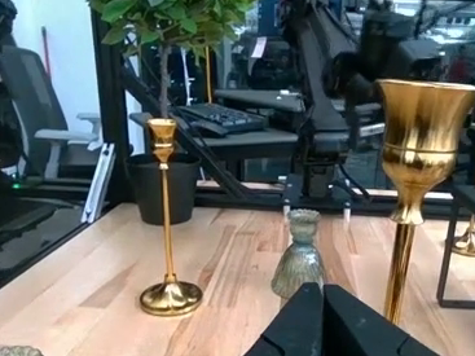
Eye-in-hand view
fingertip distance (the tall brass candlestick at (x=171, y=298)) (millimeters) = 371
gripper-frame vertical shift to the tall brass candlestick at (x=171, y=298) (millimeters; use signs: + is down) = 173
